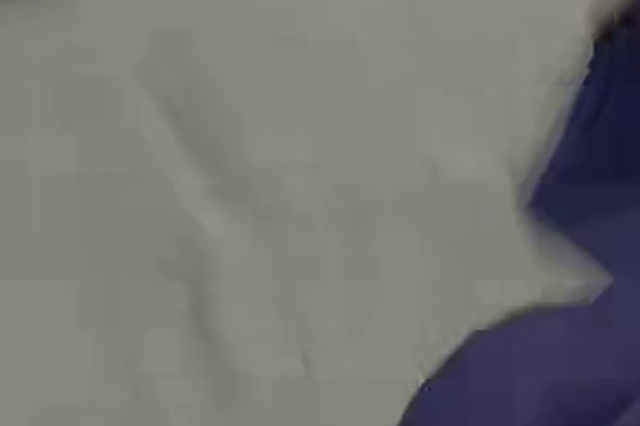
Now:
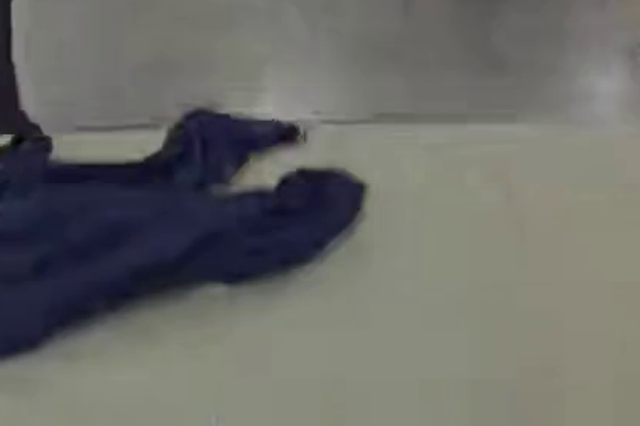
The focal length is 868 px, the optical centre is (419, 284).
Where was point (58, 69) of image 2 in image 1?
out of view
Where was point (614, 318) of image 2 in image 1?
out of view
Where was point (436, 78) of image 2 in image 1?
out of view
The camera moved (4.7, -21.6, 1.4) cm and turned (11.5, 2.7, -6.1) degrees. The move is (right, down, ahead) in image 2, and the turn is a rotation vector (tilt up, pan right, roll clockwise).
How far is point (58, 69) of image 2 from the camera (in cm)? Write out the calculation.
Same point in image 1: out of view, so can't triangulate
Depth by eye: about 244.5 cm
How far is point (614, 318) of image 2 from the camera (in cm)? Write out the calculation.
Same point in image 1: out of view, so can't triangulate
Depth by eye: about 70.9 cm
